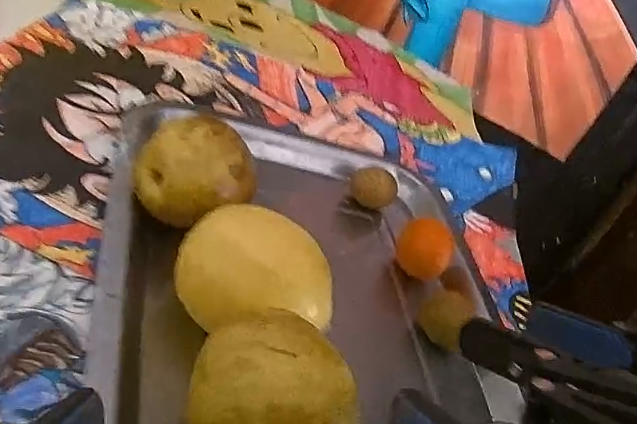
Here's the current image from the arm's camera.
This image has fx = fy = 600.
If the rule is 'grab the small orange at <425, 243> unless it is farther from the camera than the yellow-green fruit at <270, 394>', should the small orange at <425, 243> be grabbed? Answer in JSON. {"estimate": "no"}
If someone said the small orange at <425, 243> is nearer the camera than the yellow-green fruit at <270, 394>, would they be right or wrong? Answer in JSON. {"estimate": "wrong"}
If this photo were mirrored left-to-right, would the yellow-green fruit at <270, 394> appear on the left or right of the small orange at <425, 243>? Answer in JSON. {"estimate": "right"}
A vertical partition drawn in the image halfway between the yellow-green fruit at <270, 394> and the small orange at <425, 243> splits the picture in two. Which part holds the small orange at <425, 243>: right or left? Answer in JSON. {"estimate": "right"}
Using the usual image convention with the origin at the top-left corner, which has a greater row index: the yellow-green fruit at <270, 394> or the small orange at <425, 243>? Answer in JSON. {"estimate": "the yellow-green fruit"}
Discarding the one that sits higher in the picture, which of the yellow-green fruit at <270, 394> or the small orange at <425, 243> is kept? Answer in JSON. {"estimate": "the yellow-green fruit"}
